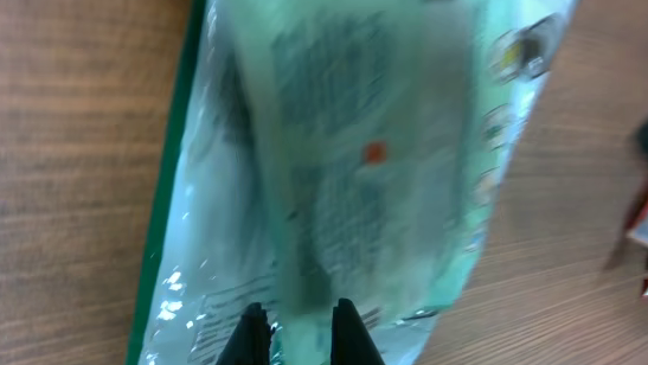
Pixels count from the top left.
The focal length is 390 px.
Estimate depth: the spot at pixel column 326, row 100. (in millimeters) -> 83 millimeters
Please give distance of the spot at pixel column 550, row 7 from the spot at pixel column 98, row 70. (in millimeters) -> 138 millimeters
Of the spot at pixel column 98, row 70 and the spot at pixel column 512, row 155, which one is farther from the camera? -> The spot at pixel column 512, row 155
What is the distance between the camera and the spot at pixel column 575, row 285, in millimeters? -> 283 millimeters
